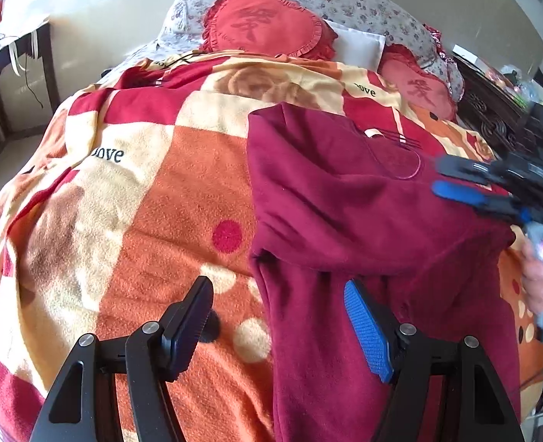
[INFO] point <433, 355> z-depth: 0.06 meters
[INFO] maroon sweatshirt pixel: <357, 212>
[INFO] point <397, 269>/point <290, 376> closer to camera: point <290, 376>
